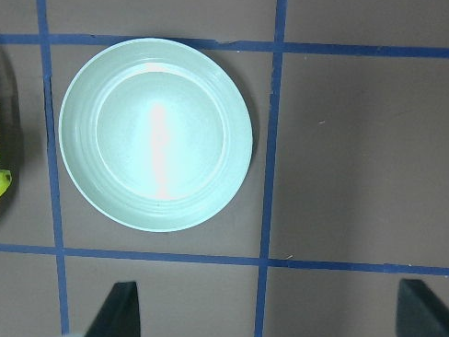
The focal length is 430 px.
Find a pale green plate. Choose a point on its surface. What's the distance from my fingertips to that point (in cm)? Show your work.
Where the fingertips would meet: at (267, 289), depth: about 15.9 cm
Pale green plate: at (156, 125), depth: about 45.0 cm
Ahead = object depth - fingertip depth = 45.0 - 15.9 = 29.1 cm
Right of the fingertips: about -9.5 cm
Down from the fingertips: about -10.0 cm
Distance = sqrt(ahead^2 + right^2 + down^2) = sqrt(29.1^2 + (-9.5)^2 + (-10.0)^2) = 32.2 cm
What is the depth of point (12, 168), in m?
0.48
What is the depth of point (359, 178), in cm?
46.3
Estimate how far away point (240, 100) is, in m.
0.43
